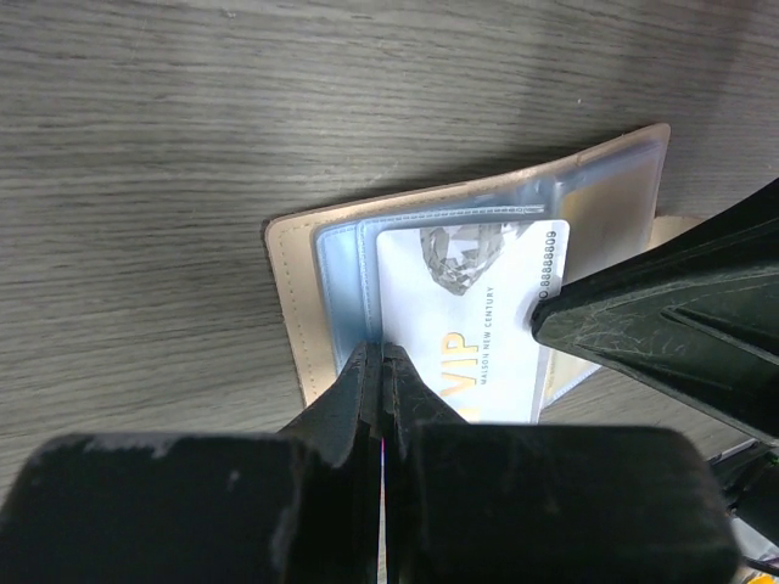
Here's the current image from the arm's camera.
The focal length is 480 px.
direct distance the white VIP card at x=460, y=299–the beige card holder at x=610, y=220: 2.9 inches
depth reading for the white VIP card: 5.7 inches
